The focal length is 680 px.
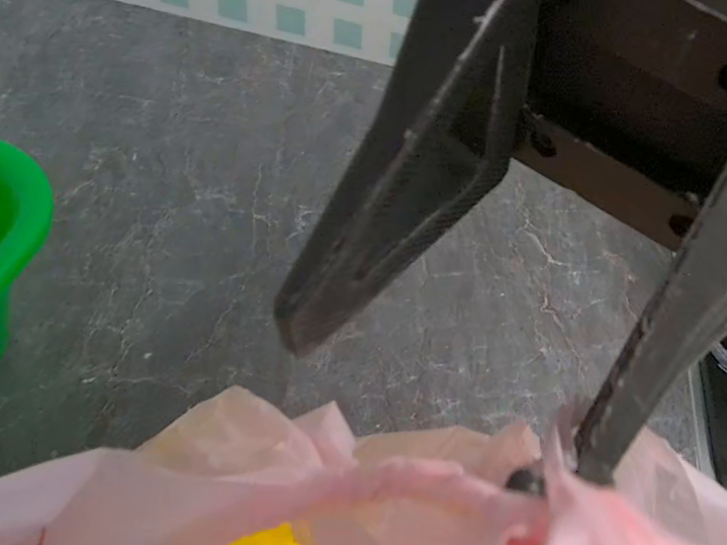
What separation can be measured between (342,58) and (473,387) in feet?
1.213

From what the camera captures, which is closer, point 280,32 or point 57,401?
point 57,401

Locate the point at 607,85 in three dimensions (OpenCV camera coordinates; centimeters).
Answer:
(5.3, -3.8, 13.8)

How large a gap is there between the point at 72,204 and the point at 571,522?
51.1cm

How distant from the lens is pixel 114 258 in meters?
0.510

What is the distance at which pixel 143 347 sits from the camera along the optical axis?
46.4 centimetres

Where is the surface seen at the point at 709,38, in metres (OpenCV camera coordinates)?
(0.063, -0.040, 0.110)

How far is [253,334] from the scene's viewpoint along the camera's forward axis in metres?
0.470

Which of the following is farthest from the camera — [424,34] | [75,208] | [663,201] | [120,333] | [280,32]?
[280,32]

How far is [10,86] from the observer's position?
2.051 ft

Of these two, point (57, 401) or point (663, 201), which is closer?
point (663, 201)

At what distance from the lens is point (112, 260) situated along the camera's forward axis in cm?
50.8

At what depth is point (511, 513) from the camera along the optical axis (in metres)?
0.088

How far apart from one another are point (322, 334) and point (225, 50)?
1.979 feet

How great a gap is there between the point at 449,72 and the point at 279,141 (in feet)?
1.622

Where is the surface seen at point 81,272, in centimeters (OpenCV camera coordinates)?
(-16.7, -0.5, 50.0)

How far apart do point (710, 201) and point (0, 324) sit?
407 millimetres

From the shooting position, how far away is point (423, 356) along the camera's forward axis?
45.9cm

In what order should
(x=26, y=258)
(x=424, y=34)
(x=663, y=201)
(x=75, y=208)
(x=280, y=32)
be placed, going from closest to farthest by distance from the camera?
(x=424, y=34) < (x=663, y=201) < (x=26, y=258) < (x=75, y=208) < (x=280, y=32)

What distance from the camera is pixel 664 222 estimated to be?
5.86 inches

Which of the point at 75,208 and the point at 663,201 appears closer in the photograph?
the point at 663,201

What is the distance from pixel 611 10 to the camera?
0.121 metres

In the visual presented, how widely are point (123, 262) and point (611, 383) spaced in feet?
1.463
